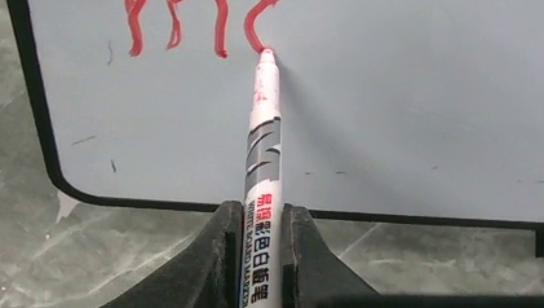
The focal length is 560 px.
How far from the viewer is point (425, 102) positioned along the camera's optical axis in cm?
21.3

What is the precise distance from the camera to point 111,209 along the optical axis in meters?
0.27

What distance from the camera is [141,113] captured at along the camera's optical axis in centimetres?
21.4

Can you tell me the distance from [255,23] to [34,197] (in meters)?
0.15

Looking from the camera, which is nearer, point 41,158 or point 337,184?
point 337,184

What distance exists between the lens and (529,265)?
11.64 inches

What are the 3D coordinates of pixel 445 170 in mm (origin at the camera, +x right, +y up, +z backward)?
(75, -7, -240)

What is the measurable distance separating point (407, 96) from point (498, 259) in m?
0.13

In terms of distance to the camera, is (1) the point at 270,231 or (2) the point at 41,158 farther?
(2) the point at 41,158

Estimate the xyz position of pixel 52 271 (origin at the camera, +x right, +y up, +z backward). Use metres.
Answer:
(-0.102, -0.054, -0.263)

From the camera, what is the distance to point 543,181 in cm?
24.7

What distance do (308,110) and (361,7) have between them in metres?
0.05

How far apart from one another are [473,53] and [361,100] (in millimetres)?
44

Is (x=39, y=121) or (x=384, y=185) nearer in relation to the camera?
(x=39, y=121)

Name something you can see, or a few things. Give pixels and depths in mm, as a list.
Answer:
- red marker [259,232]: 136 mm

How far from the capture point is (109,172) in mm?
238

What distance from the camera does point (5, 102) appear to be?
270 mm

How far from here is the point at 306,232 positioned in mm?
126
